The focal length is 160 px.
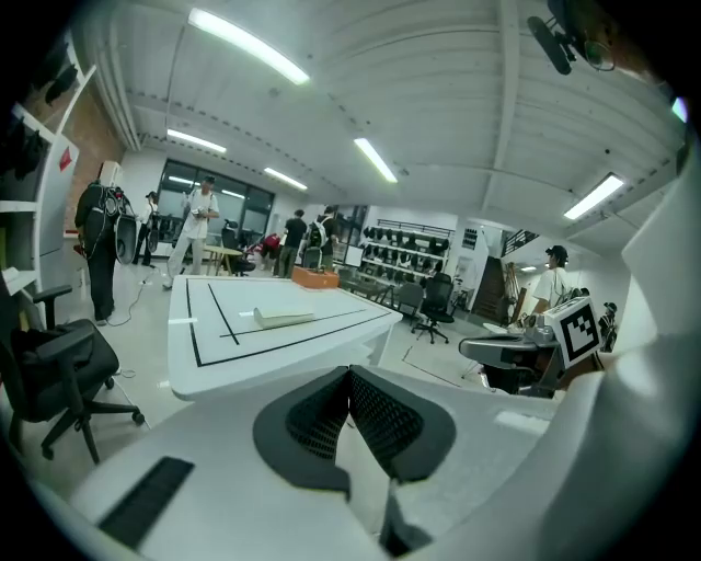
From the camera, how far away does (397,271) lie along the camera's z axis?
140.00 inches

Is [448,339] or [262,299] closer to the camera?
[262,299]

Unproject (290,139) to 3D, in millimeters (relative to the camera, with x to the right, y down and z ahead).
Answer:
(-1098, -2665, 2432)

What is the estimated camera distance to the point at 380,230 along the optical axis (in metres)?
3.683

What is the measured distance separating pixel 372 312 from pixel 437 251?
2.965 m

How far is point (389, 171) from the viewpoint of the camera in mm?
2397

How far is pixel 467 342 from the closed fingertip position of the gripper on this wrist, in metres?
0.172

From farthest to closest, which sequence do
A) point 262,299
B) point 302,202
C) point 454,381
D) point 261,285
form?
point 302,202
point 454,381
point 261,285
point 262,299

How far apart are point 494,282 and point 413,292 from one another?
11.609 feet

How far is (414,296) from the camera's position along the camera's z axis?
2878 millimetres

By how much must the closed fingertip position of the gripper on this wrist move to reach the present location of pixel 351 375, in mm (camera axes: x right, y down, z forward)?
(-7, 6, -14)

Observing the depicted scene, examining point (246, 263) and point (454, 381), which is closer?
point (454, 381)

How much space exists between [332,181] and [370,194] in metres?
1.141

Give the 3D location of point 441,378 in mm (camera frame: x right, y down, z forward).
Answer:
(1023, 1074, 1539)

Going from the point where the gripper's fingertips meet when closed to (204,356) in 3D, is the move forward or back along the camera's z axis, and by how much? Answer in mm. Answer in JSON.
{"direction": "forward", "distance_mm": 99}

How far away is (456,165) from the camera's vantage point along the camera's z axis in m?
2.015

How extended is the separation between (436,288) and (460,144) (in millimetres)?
2361

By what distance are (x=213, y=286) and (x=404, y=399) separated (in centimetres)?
67.0

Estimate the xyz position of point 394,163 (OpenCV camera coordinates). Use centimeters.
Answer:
(84.4, -220.5, 264.3)

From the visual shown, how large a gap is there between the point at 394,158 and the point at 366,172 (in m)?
0.940

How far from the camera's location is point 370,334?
1.712ft

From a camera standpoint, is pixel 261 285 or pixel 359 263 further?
pixel 359 263

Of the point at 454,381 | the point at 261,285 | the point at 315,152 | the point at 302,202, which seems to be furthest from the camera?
the point at 302,202

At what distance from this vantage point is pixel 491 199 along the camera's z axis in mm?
2563

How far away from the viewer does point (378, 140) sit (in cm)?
211.2

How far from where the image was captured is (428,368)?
1698mm

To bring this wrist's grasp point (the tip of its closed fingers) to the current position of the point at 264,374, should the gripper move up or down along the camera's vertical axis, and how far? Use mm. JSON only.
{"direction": "down", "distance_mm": 99}
